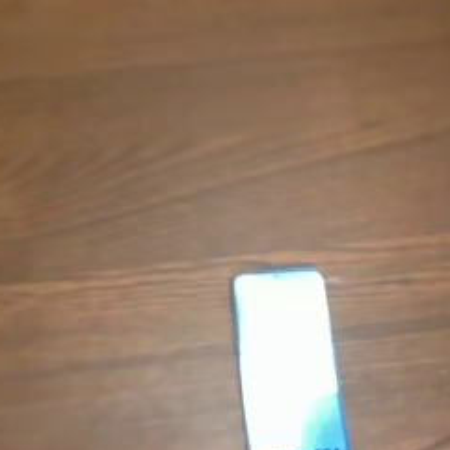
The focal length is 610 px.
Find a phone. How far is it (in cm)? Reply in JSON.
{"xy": [298, 437], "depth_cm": 45.8}
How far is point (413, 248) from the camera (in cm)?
53.7
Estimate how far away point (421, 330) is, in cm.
50.4
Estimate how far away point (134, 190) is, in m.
0.550
